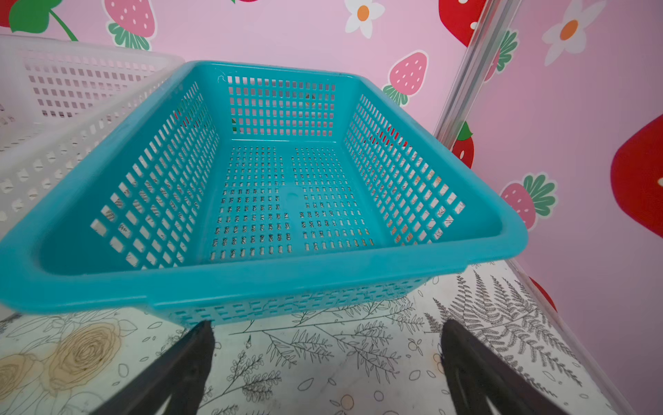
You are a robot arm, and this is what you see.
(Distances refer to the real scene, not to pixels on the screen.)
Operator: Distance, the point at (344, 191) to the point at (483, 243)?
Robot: 20.4 centimeters
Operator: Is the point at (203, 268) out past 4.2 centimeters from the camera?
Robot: yes
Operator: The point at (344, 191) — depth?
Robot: 31.6 centimeters
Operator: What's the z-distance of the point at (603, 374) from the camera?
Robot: 19.8 centimeters
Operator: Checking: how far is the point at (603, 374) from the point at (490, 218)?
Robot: 18.6 centimeters
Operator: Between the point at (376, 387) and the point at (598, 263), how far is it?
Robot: 25.6 centimeters
